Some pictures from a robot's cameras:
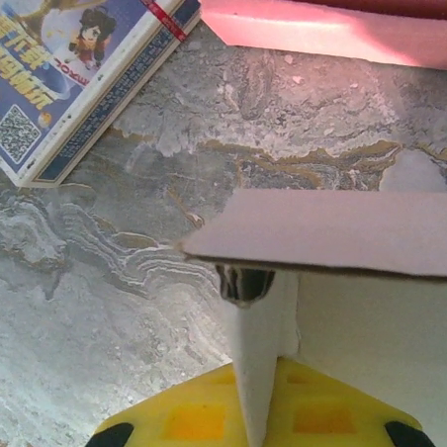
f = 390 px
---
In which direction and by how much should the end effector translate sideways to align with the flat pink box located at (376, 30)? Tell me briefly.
Maybe 27 millimetres right.
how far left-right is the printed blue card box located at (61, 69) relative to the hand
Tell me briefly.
Best guess: 60 millimetres left.
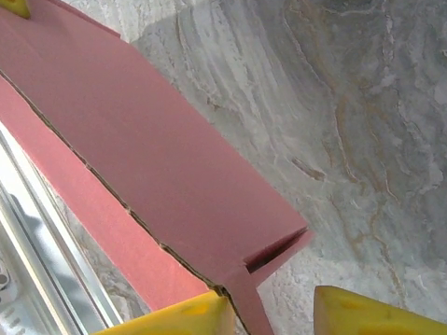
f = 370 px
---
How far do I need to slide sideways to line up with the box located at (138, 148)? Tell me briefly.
Should be 47 millimetres left.
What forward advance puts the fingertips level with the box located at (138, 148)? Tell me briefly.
Roughly 49 millimetres ahead of the tips.
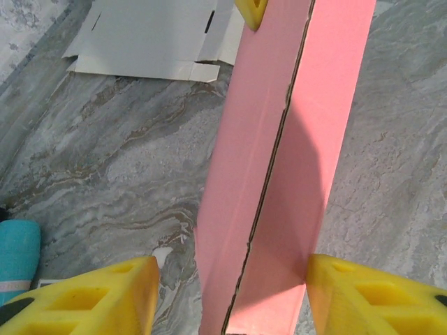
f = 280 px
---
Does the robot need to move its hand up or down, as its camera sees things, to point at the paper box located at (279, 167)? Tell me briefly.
Up, in the image.
